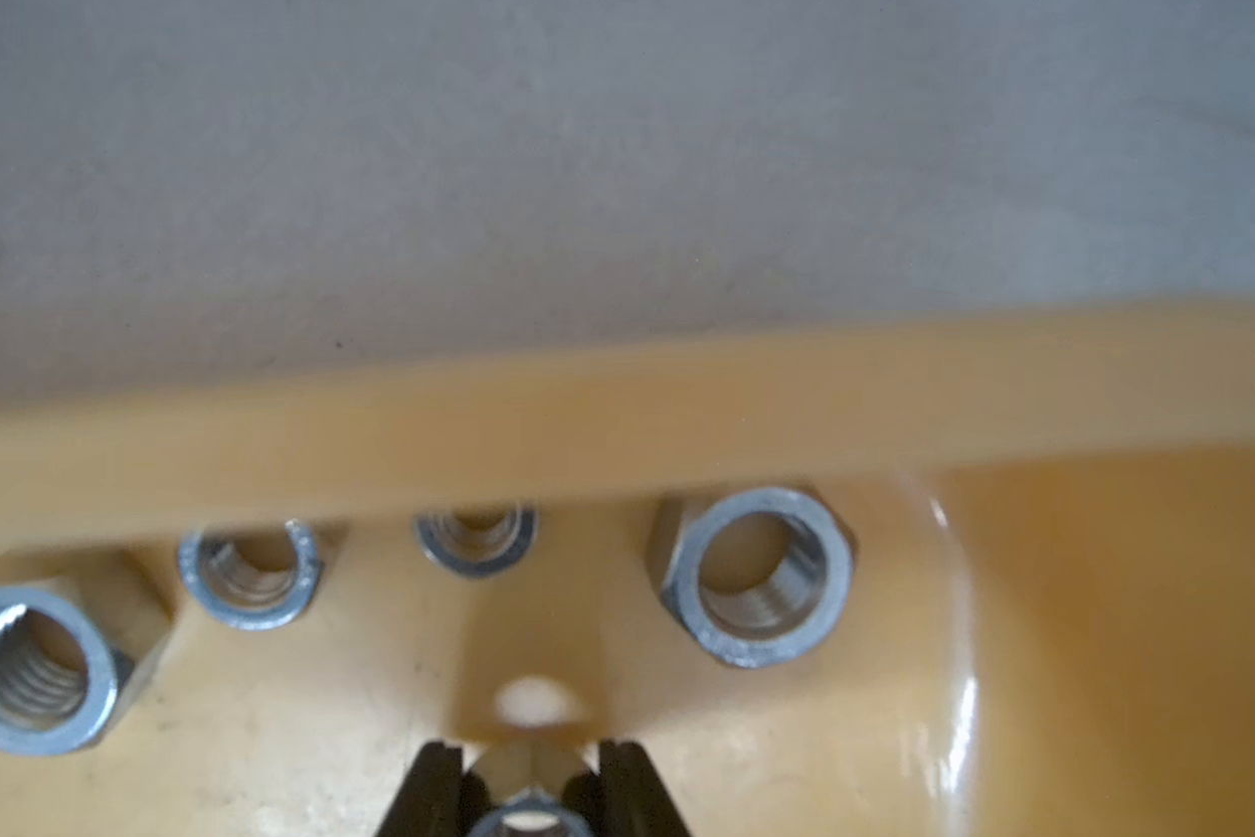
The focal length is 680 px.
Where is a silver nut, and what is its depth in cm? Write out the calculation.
Position in the image: (759, 626)
Edge pixels: (656, 588), (853, 567)
Span in the image = sqrt((853 - 656)**2 + (588 - 567)**2) = 198 px
Physical span ~ 2.6 cm
Depth = focal length * physical span / span in the image = 680 * 2.6 / 198 = 8.9 cm
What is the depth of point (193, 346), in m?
0.10
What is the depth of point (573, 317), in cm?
9.6
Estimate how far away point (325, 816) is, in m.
0.11
